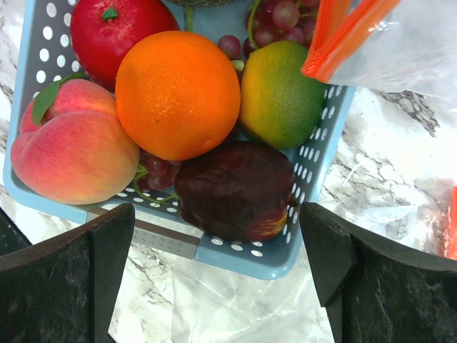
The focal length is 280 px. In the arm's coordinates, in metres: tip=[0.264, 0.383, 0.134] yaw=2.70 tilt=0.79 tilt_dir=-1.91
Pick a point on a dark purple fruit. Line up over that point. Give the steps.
Dark purple fruit: pixel (233, 189)
Spot straight below the gripper: (223, 196)
Offset right in the picture ≈ 0.006 m
Offset up in the picture ≈ 0.005 m
Picture right, in the arm's axes = (cos(yaw), sin(yaw)) = (cos(2.70), sin(2.70)) = (-0.904, 0.427)
Picture up, in the arm's axes = (-sin(yaw), cos(yaw)) = (-0.427, -0.904)
Move = offset right × picture right + offset up × picture up = 0.006 × (-0.904, 0.427) + 0.005 × (-0.427, -0.904) = (-0.008, -0.002) m
Target = tip + move = (0.264, 0.383) + (-0.008, -0.002) = (0.256, 0.381) m
Distance to move = √((-0.008)² + (-0.002)²) = 0.008 m
Lined up before moving (within 0.02 m)? 0.008 < 0.02, so yes
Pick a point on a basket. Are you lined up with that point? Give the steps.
Basket: pixel (46, 55)
Spot straight below the gripper: (223, 196)
Offset right in the picture ≈ -0.125 m
Offset up in the picture ≈ 0.096 m
Picture right, in the arm's axes = (cos(yaw), sin(yaw)) = (cos(2.70), sin(2.70)) = (-0.904, 0.427)
Picture up, in the arm's axes = (-sin(yaw), cos(yaw)) = (-0.427, -0.904)
Move = offset right × picture right + offset up × picture up = -0.125 × (-0.904, 0.427) + 0.096 × (-0.427, -0.904) = (0.072, -0.140) m
Target = tip + move = (0.264, 0.383) + (0.072, -0.140) = (0.336, 0.243) m
Distance to move = √(0.072² + (-0.140)²) = 0.157 m
Lined up (within 0.02 m)? 0.157 ≥ 0.02, so no
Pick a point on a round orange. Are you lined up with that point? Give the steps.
Round orange: pixel (178, 98)
Spot straight below the gripper: (223, 196)
Offset right in the picture ≈ -0.021 m
Offset up in the picture ≈ 0.058 m
Picture right, in the arm's axes = (cos(yaw), sin(yaw)) = (cos(2.70), sin(2.70)) = (-0.904, 0.427)
Picture up, in the arm's axes = (-sin(yaw), cos(yaw)) = (-0.427, -0.904)
Move = offset right × picture right + offset up × picture up = -0.021 × (-0.904, 0.427) + 0.058 × (-0.427, -0.904) = (-0.006, -0.061) m
Target = tip + move = (0.264, 0.383) + (-0.006, -0.061) = (0.258, 0.322) m
Distance to move = √((-0.006)² + (-0.061)²) = 0.061 m
Lined up (within 0.02 m)? 0.061 ≥ 0.02, so no
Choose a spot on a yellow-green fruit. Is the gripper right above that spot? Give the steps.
Yellow-green fruit: pixel (281, 100)
Spot straight below the gripper: (223, 196)
Offset right in the picture ≈ 0.036 m
Offset up in the picture ≈ 0.061 m
Picture right, in the arm's axes = (cos(yaw), sin(yaw)) = (cos(2.70), sin(2.70)) = (-0.904, 0.427)
Picture up, in the arm's axes = (-sin(yaw), cos(yaw)) = (-0.427, -0.904)
Move = offset right × picture right + offset up × picture up = 0.036 × (-0.904, 0.427) + 0.061 × (-0.427, -0.904) = (-0.059, -0.040) m
Target = tip + move = (0.264, 0.383) + (-0.059, -0.040) = (0.205, 0.343) m
Distance to move = √((-0.059)² + (-0.040)²) = 0.071 m
Lined up (within 0.02 m)? 0.071 ≥ 0.02, so no
